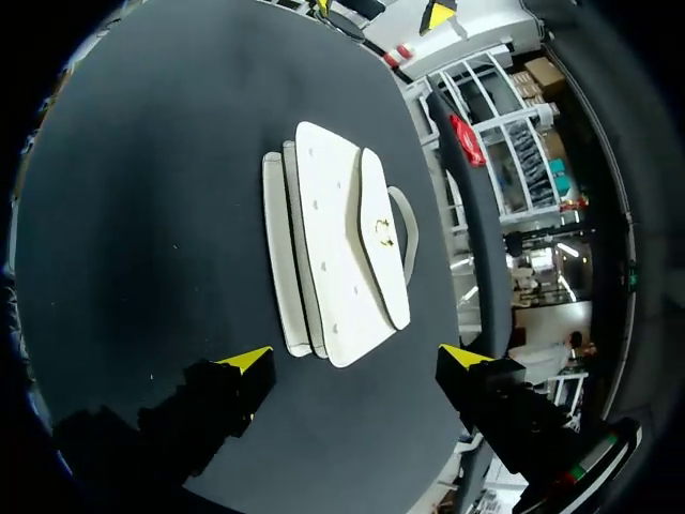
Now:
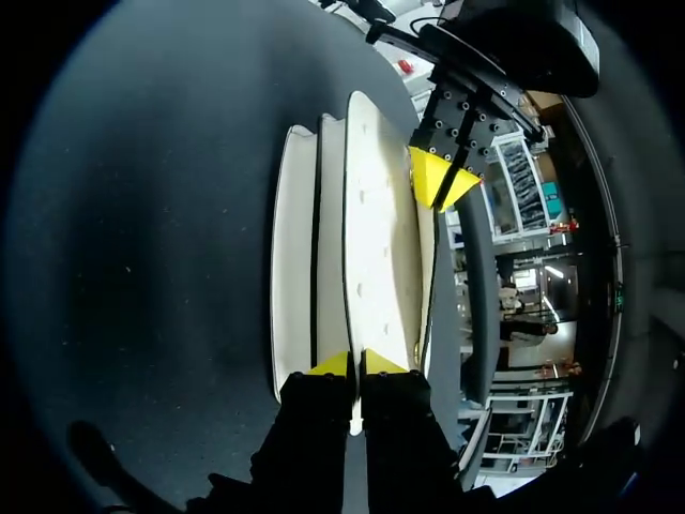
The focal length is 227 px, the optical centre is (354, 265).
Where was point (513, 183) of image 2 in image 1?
[520, 162]
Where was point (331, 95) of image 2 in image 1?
[312, 107]
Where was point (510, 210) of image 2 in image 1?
[519, 189]
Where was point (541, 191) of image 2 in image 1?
[548, 168]
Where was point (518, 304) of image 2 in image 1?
[535, 284]
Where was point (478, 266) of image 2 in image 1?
[482, 246]
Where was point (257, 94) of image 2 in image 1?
[249, 121]
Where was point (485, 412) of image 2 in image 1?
hidden
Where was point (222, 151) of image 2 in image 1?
[228, 171]
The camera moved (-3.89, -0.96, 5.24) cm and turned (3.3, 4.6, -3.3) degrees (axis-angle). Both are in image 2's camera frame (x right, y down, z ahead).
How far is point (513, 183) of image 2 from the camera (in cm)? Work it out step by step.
Same point in image 1: (520, 162)
Lens distortion: too large to triangulate
Depth ≈ 200.7 cm
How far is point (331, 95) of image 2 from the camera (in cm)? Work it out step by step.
Same point in image 1: (312, 107)
Lens distortion: too large to triangulate
Depth ≈ 20.9 cm
